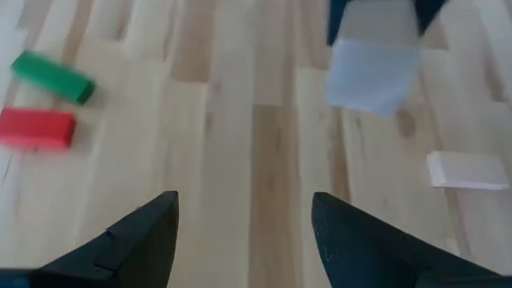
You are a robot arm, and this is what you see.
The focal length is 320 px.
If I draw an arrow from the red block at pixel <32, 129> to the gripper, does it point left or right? right
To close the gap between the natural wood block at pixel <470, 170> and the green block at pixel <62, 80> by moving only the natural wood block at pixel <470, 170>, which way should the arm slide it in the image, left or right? left
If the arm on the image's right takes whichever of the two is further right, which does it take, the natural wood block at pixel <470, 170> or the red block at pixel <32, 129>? the natural wood block
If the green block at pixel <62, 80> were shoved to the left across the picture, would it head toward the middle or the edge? the edge
